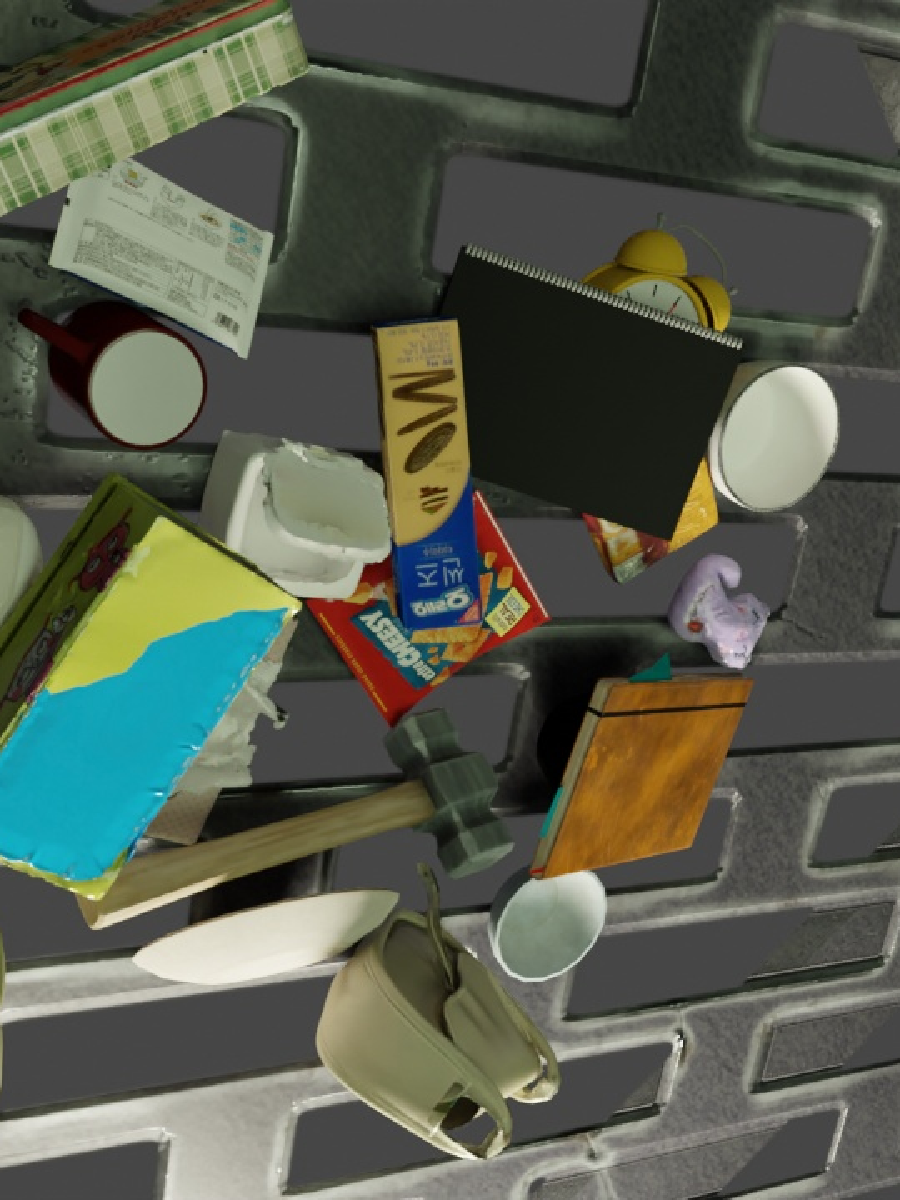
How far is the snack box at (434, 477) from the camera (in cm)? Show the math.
Endpoints: (414, 322), (442, 637)
Actual size ≈ 21.1 cm
Size in the image = √((442 - 414)² + (637 - 322)²) = 316 px
Focal length ≈ 1530 px
Depth = focal length · actual size / size in the image = 1530 · 21.1 / 316 = 102.2 cm
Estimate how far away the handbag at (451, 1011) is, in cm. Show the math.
Endpoints: (370, 932), (551, 1099)
Actual size ≈ 17.8 cm
Size in the image = √((551 - 370)² + (1099 - 932)²) = 246 px
Depth = focal length · actual size / size in the image = 1530 · 17.8 / 246 = 110.7 cm
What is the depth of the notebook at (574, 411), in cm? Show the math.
Endpoints: (440, 313), (721, 412)
Actual size ≈ 20.6 cm
Size in the image = √((721 - 440)² + (412 - 313)²) = 298 px
Depth = focal length · actual size / size in the image = 1530 · 20.6 / 298 = 105.8 cm
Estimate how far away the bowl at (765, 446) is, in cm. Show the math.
Endpoints: (772, 362), (772, 512)
Actual size ≈ 11.4 cm
Size in the image = 512 - 362 = 150 px
Depth = focal length · actual size / size in the image = 1530 · 11.4 / 150 = 116.3 cm
